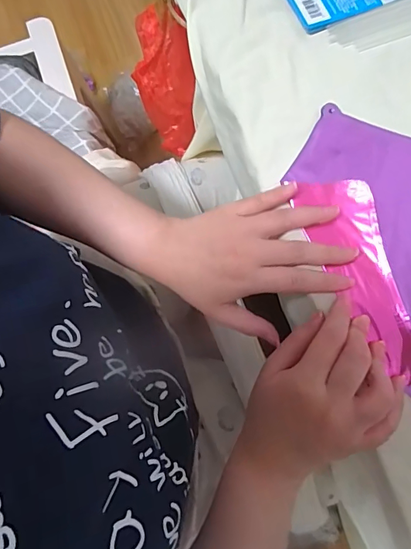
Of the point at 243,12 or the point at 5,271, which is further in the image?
the point at 243,12

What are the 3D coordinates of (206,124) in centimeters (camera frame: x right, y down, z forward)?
(0.2, -19.6, 52.1)

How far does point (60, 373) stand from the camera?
26.6cm

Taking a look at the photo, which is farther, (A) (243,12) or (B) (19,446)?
(A) (243,12)

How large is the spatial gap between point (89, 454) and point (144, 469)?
0.168 feet

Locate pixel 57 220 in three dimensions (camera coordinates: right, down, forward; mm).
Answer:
(-124, -48, 355)

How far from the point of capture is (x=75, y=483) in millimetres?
238

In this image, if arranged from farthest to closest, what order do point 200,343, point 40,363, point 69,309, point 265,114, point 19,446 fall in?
1. point 200,343
2. point 265,114
3. point 69,309
4. point 40,363
5. point 19,446

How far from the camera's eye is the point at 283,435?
0.320 meters

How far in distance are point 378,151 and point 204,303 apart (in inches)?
8.05

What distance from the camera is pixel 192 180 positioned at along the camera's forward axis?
0.599 meters

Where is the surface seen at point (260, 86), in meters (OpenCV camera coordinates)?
(0.052, -0.178, 0.372)

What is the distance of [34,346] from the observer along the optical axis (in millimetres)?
255

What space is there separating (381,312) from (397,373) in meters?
0.047

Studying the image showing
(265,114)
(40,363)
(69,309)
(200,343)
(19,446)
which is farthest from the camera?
(200,343)

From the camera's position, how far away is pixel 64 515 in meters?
0.227

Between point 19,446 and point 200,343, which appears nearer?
point 19,446

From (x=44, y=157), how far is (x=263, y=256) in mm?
214

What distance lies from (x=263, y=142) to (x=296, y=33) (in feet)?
0.400

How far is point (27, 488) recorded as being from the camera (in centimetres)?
22.1

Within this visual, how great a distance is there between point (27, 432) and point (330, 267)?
0.246m

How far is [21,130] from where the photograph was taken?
38.0 cm

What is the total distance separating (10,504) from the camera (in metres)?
0.212
